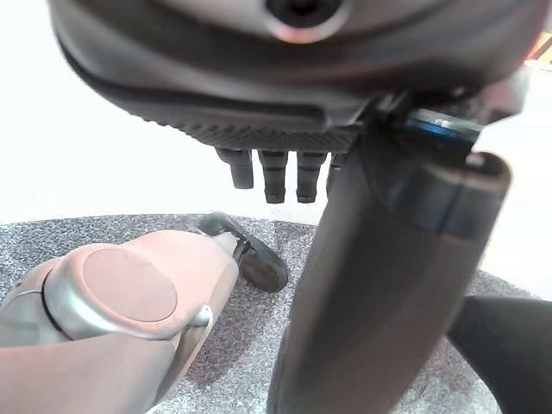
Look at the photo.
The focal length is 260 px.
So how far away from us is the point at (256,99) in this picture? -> It's roughly 0.054 m from the lens.
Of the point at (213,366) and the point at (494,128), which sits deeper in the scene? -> It's the point at (494,128).
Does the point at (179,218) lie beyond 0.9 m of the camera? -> No.
